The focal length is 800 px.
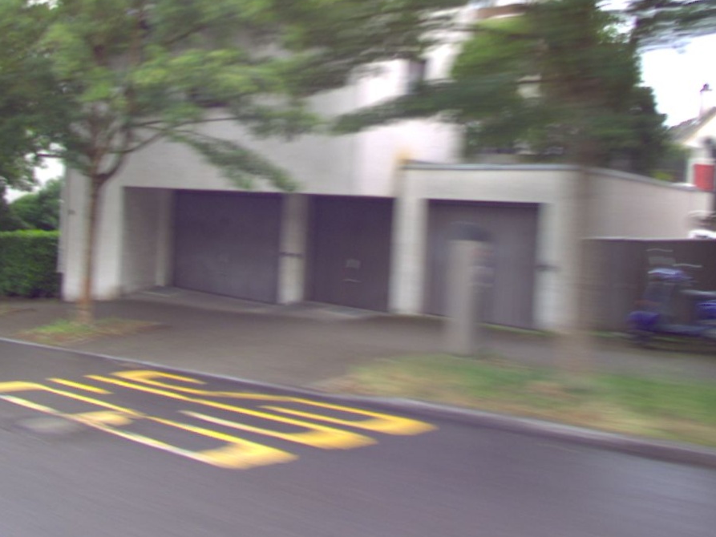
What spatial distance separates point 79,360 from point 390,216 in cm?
661

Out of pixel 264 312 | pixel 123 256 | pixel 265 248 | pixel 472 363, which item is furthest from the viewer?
pixel 123 256

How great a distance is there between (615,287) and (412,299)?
12.3 feet

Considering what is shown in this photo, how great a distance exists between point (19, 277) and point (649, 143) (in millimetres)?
16299

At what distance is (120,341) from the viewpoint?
1310cm

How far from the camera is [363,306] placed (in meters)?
16.1

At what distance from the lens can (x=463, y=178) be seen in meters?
14.3

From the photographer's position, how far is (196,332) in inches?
560

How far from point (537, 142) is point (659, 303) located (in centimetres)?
277

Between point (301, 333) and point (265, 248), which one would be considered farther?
point (265, 248)

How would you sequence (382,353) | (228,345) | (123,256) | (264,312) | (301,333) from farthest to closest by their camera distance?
1. (123,256)
2. (264,312)
3. (301,333)
4. (228,345)
5. (382,353)

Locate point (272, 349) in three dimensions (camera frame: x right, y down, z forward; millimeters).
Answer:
(-1321, 1202, 12235)

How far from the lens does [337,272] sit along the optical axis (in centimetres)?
1654

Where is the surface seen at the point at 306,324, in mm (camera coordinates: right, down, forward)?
(-981, 997, 14948)

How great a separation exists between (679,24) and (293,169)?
894 cm

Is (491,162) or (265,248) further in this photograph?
(265,248)

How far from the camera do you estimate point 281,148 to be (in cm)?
1537

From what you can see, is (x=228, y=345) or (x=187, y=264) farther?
(x=187, y=264)

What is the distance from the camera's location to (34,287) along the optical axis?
21.5m

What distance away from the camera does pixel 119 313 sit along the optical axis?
680 inches

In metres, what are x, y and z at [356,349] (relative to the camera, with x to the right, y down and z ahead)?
(-0.05, 1.18, 12.20)

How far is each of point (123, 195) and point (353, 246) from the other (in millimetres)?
6333

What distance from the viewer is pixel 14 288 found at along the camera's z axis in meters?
22.0
